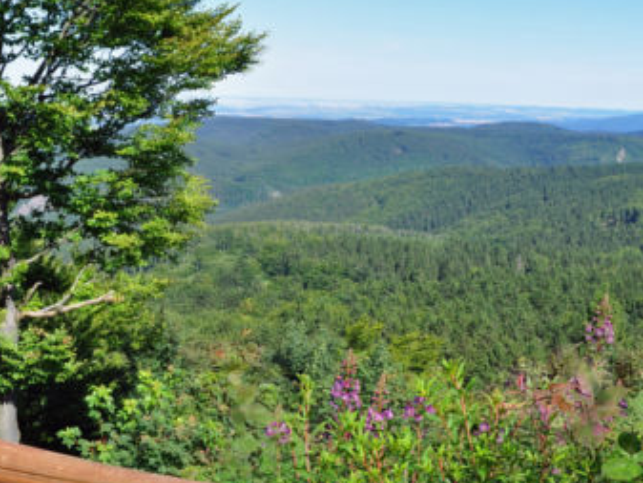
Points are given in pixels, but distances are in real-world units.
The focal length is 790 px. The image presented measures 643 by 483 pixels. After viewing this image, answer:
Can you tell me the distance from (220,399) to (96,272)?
39.3ft

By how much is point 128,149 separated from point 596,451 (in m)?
13.0

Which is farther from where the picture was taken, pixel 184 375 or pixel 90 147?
pixel 90 147

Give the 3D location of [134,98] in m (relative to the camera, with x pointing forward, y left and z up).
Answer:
(14.28, 3.51, 2.68)

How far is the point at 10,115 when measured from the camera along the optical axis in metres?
13.9

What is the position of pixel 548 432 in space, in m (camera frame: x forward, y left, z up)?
(2.74, -0.74, -0.62)

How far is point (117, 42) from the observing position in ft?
46.1

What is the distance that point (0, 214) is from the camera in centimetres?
1529

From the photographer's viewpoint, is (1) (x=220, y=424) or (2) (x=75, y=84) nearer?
(1) (x=220, y=424)

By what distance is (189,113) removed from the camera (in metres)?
15.3

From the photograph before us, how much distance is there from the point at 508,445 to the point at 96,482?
1.73 m

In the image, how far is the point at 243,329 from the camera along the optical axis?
7664cm

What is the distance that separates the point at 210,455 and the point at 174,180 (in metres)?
12.7

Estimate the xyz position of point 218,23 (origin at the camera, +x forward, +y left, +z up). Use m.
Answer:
(16.17, 2.18, 4.59)

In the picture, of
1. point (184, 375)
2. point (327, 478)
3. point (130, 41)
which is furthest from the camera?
point (130, 41)

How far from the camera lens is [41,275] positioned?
17434 millimetres

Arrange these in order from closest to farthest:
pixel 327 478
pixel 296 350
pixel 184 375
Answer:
1. pixel 327 478
2. pixel 184 375
3. pixel 296 350

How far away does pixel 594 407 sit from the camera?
2.78 m

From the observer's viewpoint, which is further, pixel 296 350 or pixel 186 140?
pixel 296 350

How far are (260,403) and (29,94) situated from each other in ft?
37.2

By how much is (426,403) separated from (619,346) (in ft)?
5.10

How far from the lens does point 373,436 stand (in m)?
3.12

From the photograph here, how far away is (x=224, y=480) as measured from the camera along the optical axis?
2981 millimetres
